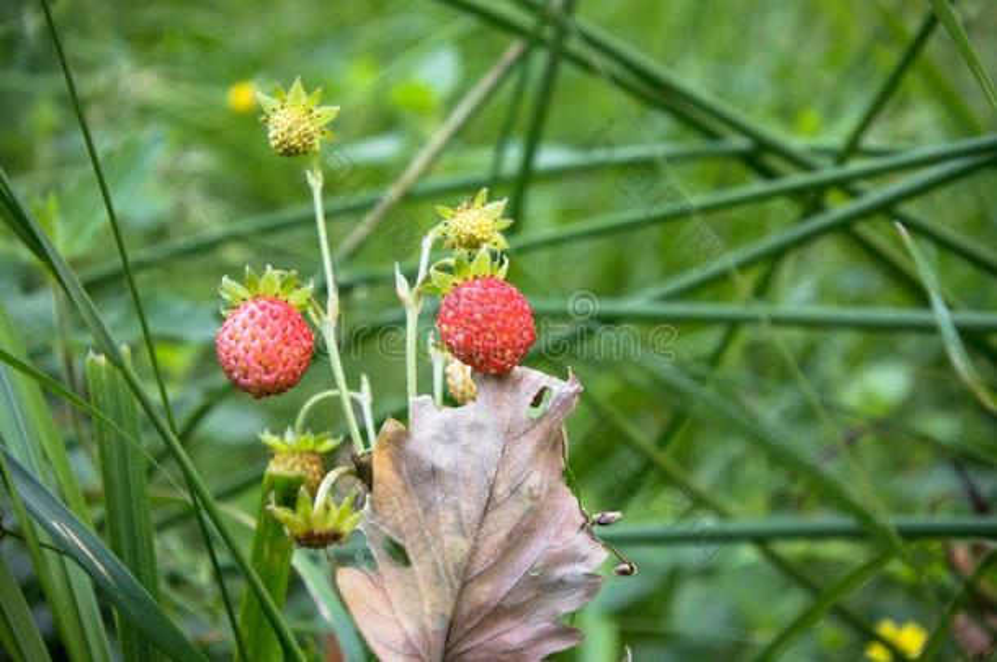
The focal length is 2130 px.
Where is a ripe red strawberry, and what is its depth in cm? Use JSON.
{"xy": [265, 334], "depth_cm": 26.3}
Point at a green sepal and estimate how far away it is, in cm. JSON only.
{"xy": [319, 518], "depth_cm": 25.8}
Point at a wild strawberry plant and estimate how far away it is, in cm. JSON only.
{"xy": [432, 473], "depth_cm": 26.3}
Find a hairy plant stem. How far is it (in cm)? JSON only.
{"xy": [332, 311], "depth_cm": 27.1}
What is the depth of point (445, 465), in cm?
26.3
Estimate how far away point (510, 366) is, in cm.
26.5
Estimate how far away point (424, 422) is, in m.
0.262
